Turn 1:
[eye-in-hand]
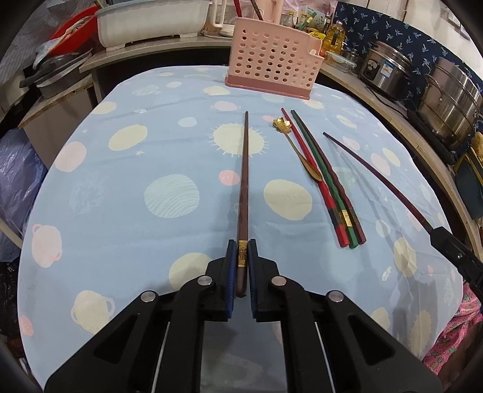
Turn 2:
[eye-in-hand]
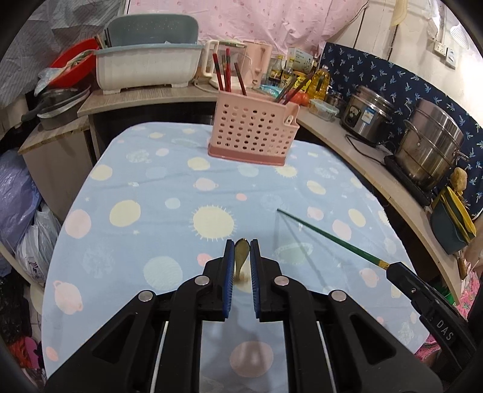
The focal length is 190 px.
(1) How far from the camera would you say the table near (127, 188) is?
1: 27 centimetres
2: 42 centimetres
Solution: 1: 27 centimetres
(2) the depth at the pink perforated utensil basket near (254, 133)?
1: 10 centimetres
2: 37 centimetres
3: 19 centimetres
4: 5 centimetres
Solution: 2: 37 centimetres
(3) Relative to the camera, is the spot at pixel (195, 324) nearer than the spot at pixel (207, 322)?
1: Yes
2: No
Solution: 1: Yes
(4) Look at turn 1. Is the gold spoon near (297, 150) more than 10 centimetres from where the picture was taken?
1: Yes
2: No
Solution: 1: Yes
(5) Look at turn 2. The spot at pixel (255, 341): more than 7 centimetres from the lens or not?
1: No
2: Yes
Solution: 2: Yes
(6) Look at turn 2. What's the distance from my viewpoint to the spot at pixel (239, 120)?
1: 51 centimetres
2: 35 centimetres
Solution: 2: 35 centimetres
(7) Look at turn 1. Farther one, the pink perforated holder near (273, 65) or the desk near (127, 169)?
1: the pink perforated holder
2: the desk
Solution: 1: the pink perforated holder
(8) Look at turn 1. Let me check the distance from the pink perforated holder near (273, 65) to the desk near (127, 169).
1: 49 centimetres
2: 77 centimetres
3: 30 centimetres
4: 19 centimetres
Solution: 3: 30 centimetres
